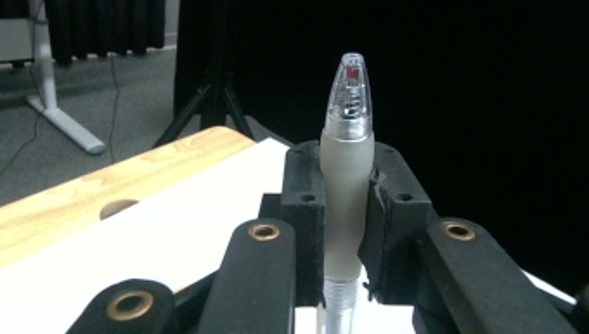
Camera-to-spot at column 442, row 77 range? In cm, please. about 100.5 centimetres
how far between the spot at column 550, row 115 and the spot at column 77, row 30
In cm, please. about 219.5 centimetres
Looking at this photo, what's the depth of the spot at column 550, row 115? In cm, please. about 89.1 centimetres
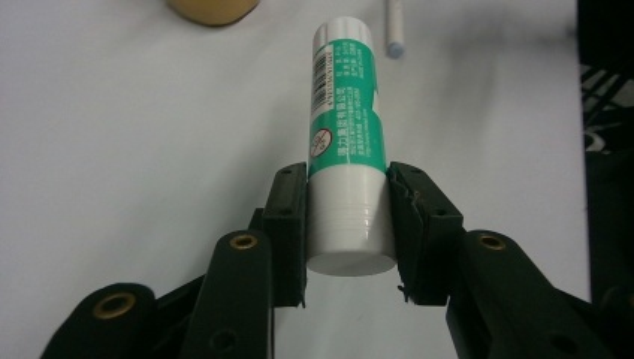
Camera-to-glue stick @ column 344, row 141 range? In cm, please. about 8.7 centimetres
how far between the glue stick @ column 344, row 141 and the spot at column 414, row 319
In cm, please. about 11.8 centimetres
Looking at this photo, what's the depth of the spot at column 304, row 132? In cm, please. about 21.0 centimetres
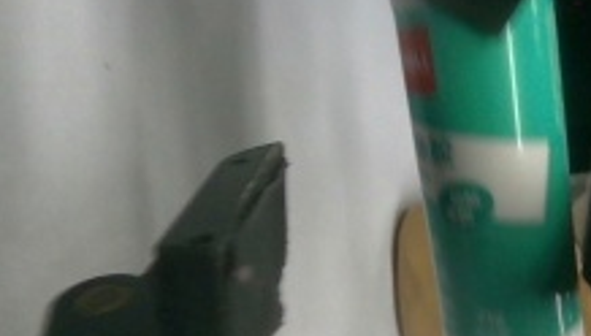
Camera-to-green tube @ column 489, row 172 range? In cm, please. about 8.4 centimetres
how far between the green tube @ column 489, row 172 and the spot at column 462, row 134
In cm, please. about 0.7 centimetres
Looking at this photo, what's the depth of the spot at column 93, row 318? In cm, please. about 6.5 centimetres
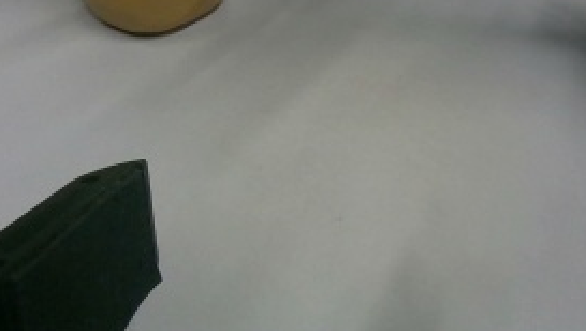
Camera-to-spot at column 213, row 183 range? In cm, please. about 20.1 centimetres
how far between the spot at column 213, row 183 and the spot at column 348, row 31
In cm, please. about 14.6 centimetres
Looking at this photo, what's the depth of the spot at column 237, row 80? In cm, please. about 24.8 centimetres
